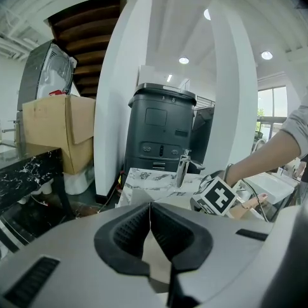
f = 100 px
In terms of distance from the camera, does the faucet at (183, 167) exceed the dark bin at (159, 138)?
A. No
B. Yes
A. No
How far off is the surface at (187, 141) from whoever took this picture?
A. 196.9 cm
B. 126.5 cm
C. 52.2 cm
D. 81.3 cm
D. 81.3 cm
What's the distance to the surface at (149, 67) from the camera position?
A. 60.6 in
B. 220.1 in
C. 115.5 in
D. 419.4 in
A. 60.6 in
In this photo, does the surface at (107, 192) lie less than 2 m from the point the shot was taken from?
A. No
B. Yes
B. Yes
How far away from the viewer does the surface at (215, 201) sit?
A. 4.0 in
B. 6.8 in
B. 6.8 in
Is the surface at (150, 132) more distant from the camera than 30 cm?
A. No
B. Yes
B. Yes
